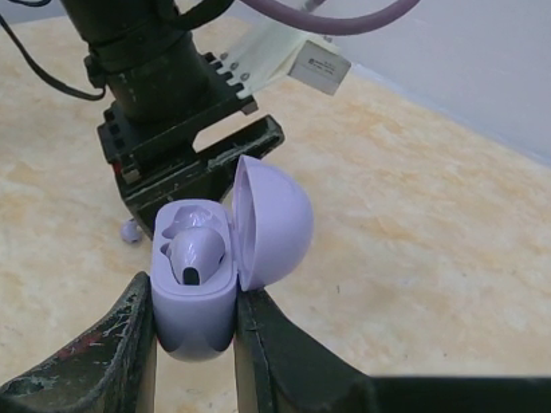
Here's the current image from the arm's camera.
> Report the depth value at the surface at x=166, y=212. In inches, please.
5.6
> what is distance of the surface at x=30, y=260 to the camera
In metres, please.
0.358
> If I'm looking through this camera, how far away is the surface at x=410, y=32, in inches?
26.5
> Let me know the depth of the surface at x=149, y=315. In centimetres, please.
11.6
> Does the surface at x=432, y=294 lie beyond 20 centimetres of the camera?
yep
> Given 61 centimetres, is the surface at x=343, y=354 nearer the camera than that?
yep
